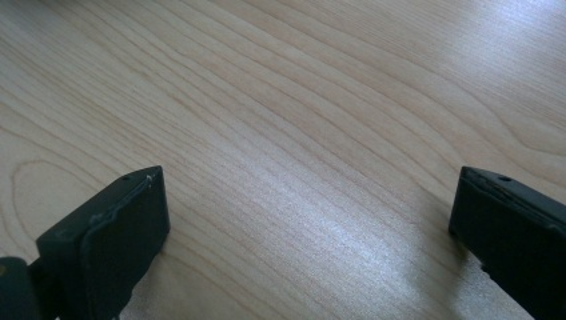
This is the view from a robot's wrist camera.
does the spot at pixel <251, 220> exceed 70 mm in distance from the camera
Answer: yep
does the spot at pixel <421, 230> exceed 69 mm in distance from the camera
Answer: yep
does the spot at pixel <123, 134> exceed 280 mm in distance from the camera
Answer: nope
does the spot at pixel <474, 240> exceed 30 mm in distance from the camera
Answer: yep
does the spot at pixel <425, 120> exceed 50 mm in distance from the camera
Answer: yep
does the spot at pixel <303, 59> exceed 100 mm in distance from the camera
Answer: yep
